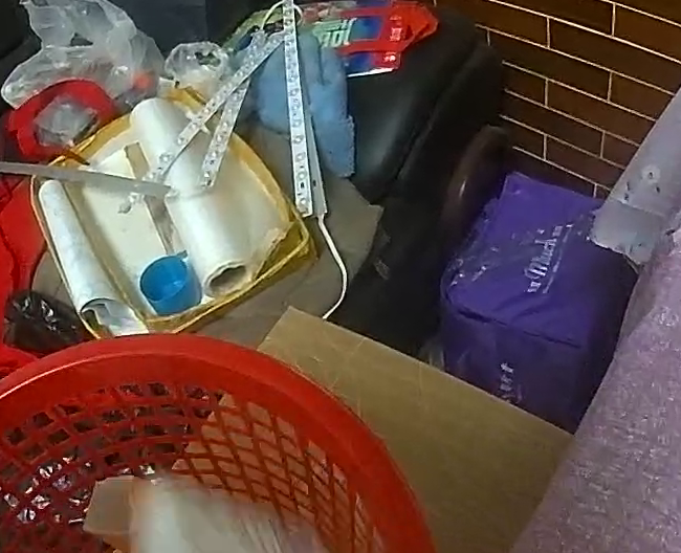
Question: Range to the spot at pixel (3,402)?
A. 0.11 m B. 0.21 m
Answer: B. 0.21 m

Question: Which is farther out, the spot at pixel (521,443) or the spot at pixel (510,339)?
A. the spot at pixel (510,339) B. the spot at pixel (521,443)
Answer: A. the spot at pixel (510,339)

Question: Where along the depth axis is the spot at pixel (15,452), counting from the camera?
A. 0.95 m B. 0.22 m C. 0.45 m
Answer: B. 0.22 m

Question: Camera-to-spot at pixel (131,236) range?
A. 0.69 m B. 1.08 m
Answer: A. 0.69 m

